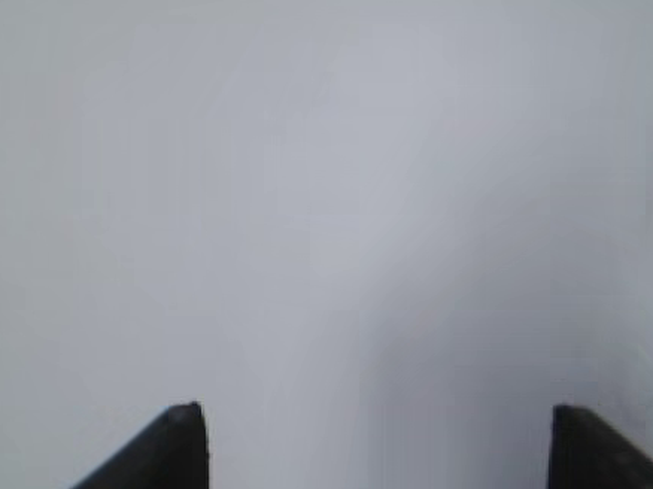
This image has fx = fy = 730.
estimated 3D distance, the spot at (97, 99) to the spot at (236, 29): 7.3 cm.
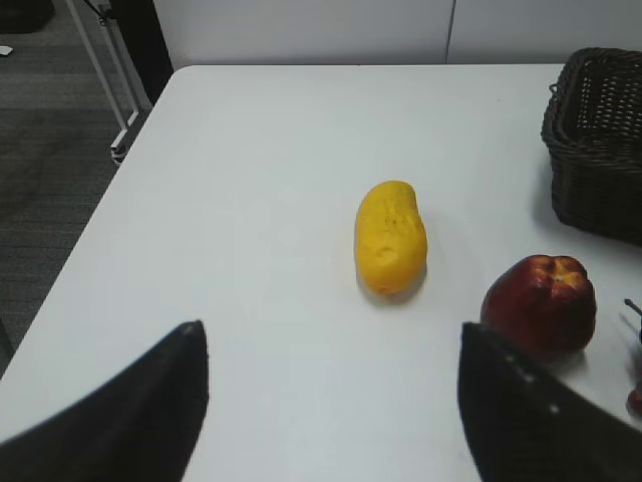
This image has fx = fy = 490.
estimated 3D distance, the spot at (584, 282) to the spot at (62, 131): 181.3 cm.
